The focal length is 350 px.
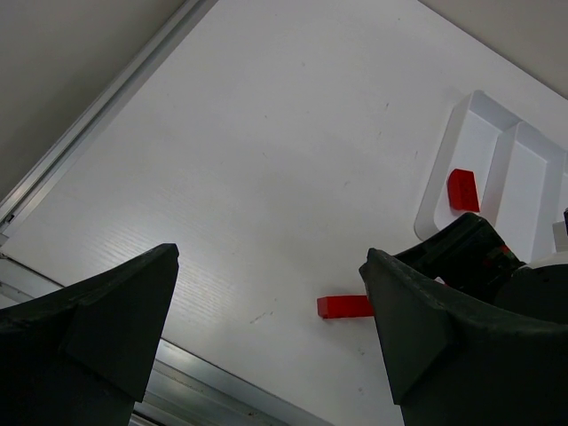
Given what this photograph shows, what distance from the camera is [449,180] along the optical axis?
504 mm

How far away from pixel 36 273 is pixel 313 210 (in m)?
0.31

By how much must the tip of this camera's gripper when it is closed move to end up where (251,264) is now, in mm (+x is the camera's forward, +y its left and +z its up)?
(253, 31, -38)

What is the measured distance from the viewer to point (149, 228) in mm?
385

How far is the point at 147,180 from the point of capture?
0.40 m

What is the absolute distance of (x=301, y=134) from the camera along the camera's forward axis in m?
0.47

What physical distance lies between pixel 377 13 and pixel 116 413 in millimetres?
672

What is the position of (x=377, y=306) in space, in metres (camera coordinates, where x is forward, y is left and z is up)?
(0.131, -0.035, -0.034)

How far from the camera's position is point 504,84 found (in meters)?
0.63

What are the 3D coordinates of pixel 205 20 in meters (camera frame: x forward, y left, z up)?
(0.491, 0.112, 0.278)

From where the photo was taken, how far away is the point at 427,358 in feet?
0.28

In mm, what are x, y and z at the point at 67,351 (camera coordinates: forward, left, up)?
(75, 47, -30)

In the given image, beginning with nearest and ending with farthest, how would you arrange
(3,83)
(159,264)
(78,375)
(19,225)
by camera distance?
(78,375)
(159,264)
(3,83)
(19,225)

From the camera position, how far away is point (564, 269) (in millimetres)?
165

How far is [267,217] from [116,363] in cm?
33.1

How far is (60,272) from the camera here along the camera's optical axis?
1.147 ft

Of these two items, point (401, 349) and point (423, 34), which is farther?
point (423, 34)

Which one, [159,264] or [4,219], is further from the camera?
[4,219]

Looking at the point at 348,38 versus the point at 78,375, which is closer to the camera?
the point at 78,375

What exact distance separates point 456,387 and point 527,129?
2.056 ft

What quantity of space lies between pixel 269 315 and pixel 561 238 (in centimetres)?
27.6

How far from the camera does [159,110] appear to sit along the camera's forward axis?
16.96 inches

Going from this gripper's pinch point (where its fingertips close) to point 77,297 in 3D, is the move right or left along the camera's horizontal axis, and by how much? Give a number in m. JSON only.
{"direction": "left", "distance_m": 0.046}

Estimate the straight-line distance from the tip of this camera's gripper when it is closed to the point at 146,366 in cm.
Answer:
6.2

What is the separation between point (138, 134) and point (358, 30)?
15.49 inches

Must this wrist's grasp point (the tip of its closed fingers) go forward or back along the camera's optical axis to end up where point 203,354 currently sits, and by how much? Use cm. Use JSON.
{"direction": "forward", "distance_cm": 21.1}

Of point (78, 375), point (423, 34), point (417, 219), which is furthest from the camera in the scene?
point (423, 34)
